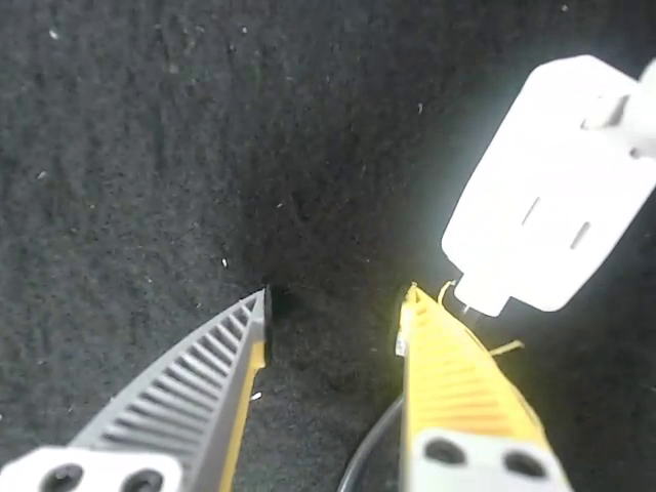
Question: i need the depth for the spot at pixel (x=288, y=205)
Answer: 0.119 meters.

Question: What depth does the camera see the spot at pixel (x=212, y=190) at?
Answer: 0.117 meters.

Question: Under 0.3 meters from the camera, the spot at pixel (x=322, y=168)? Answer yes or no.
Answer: Yes.

